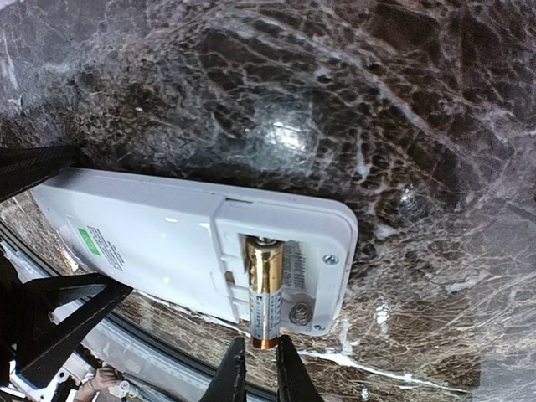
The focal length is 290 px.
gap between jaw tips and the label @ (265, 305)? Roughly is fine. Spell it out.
one inch
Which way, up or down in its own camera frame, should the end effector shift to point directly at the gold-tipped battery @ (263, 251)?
up
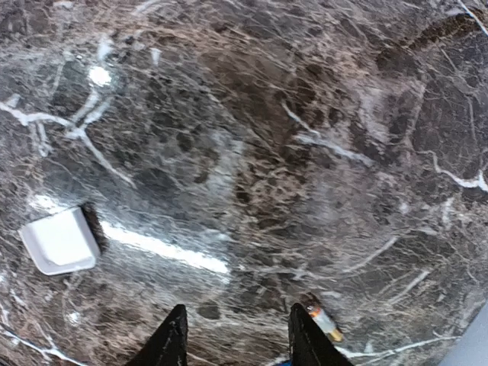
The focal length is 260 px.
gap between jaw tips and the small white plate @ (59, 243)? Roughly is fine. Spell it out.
five inches
